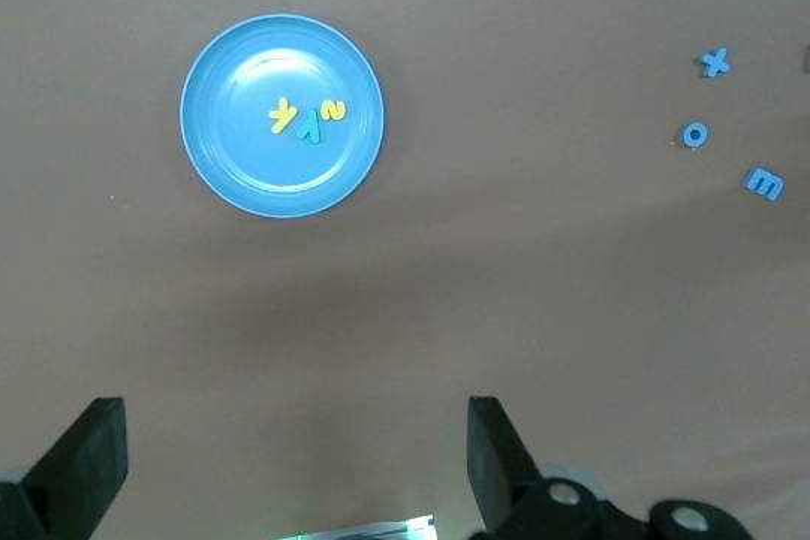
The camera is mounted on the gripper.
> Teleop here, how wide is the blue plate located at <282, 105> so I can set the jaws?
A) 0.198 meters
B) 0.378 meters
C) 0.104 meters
A
